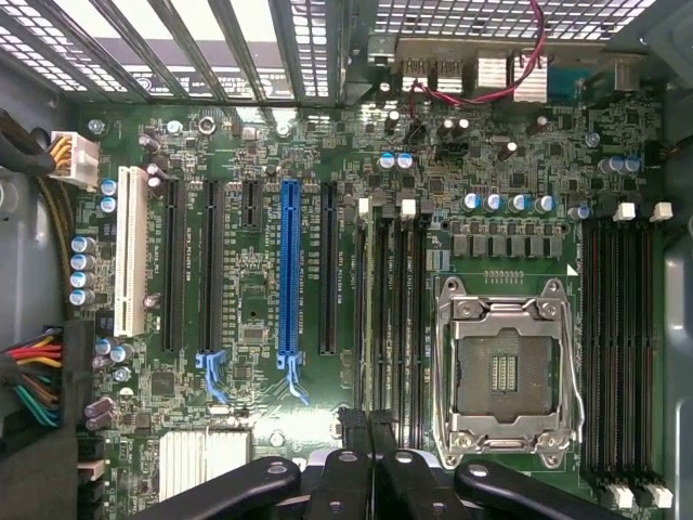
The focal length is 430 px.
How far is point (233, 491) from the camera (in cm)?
8.1
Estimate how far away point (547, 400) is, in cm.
22.9
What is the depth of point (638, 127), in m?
0.24
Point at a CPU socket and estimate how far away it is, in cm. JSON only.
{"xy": [504, 379], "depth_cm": 22.8}
